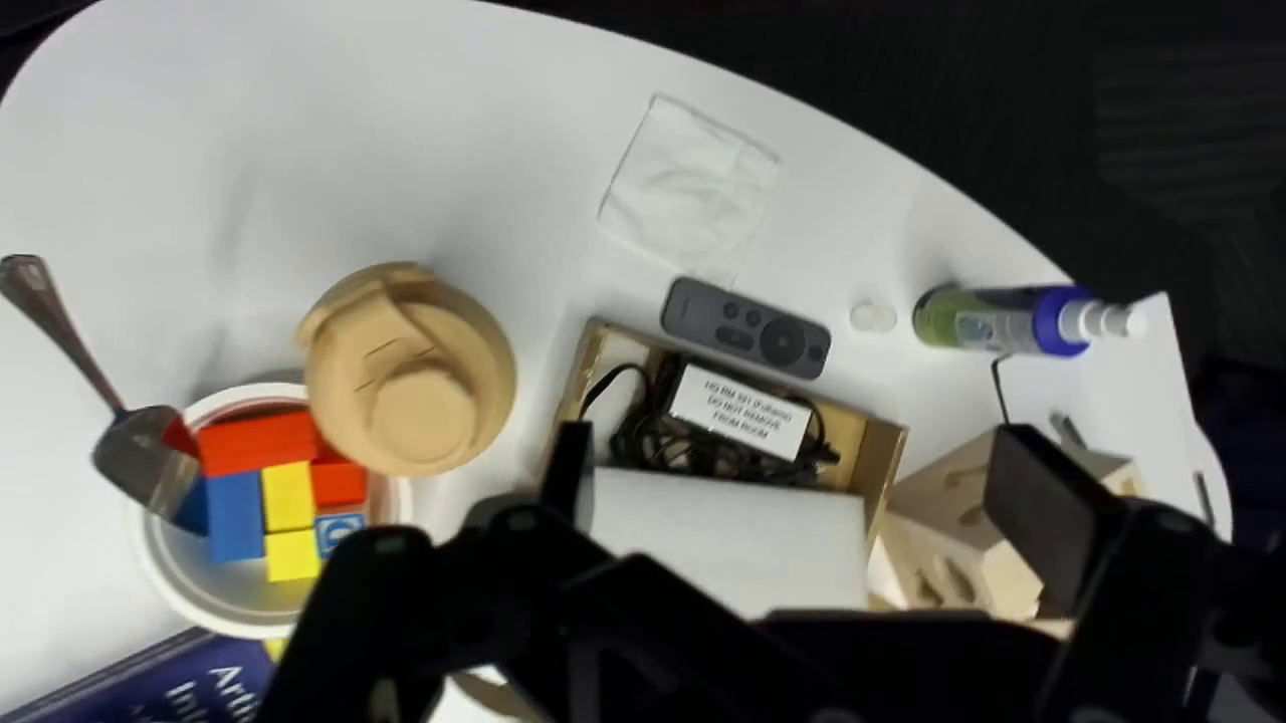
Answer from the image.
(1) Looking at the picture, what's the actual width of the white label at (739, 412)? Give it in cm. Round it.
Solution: About 4 cm.
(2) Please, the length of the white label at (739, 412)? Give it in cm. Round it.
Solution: Somewhere around 10 cm.
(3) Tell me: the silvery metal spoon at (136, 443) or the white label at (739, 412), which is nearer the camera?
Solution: The silvery metal spoon is in front.
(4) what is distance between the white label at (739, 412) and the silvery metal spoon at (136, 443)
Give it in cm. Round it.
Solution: It comes to 37 cm.
